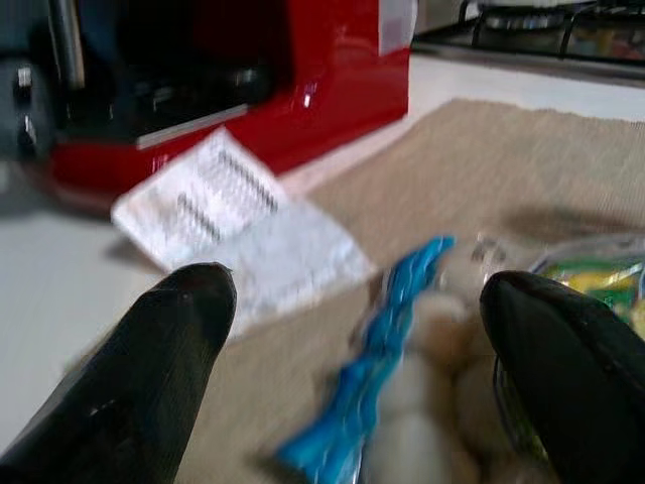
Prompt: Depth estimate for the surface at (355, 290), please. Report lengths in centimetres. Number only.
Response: 16.7

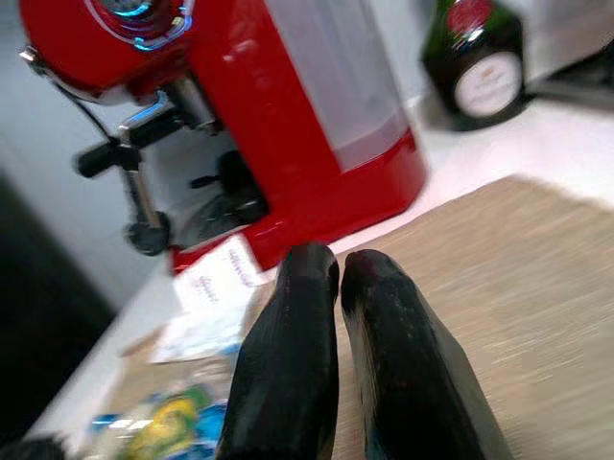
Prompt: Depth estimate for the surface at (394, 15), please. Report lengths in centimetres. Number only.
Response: 46.3

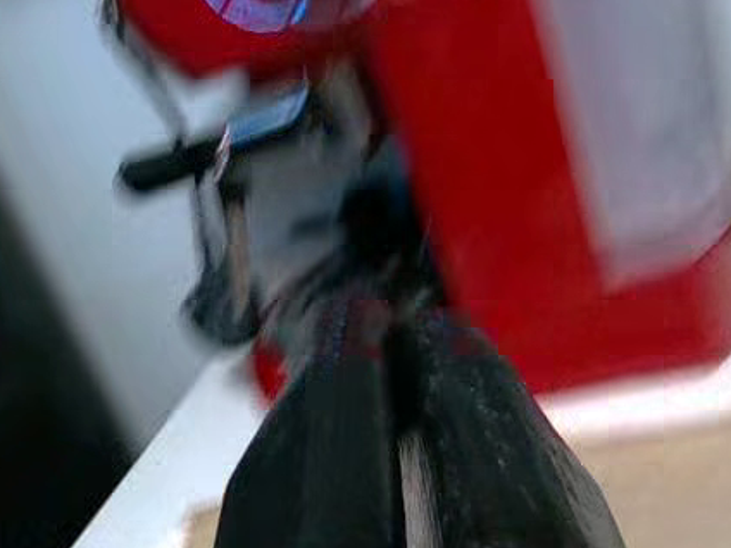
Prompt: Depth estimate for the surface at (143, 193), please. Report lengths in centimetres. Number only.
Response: 43.4

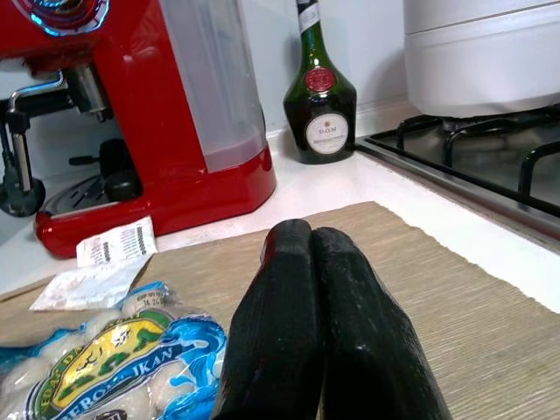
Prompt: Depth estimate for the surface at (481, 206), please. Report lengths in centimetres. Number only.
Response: 29.0

